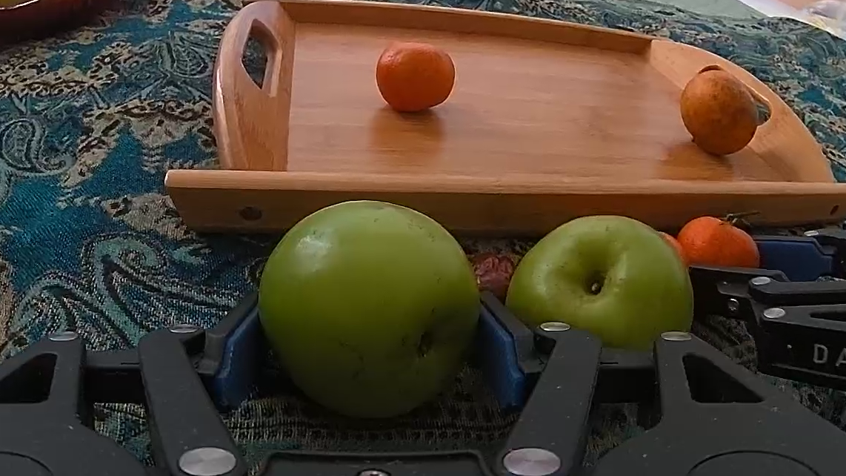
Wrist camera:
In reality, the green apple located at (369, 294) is 0.05m wide.
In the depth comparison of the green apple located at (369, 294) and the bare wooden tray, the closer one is the green apple.
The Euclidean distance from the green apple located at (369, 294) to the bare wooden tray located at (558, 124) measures 0.22m.
